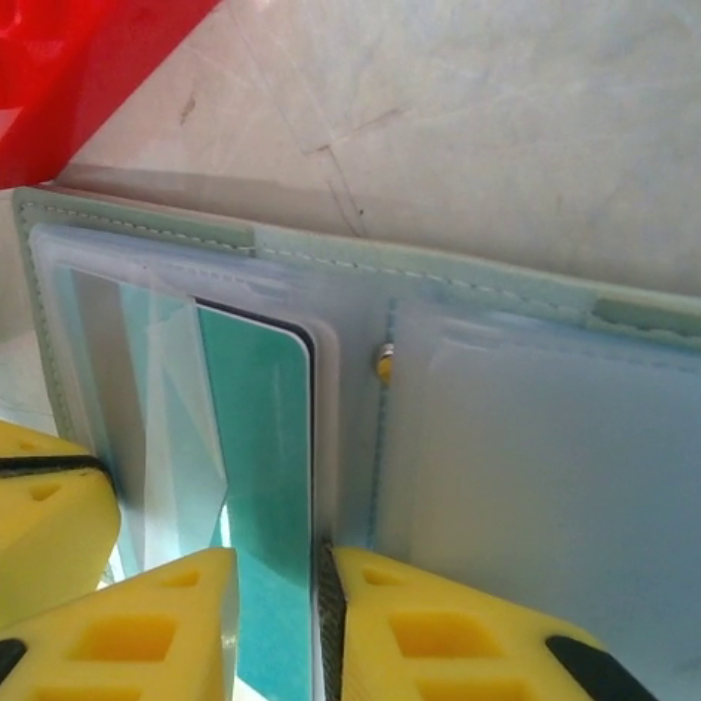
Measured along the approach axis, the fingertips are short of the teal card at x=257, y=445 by 1.3 cm.
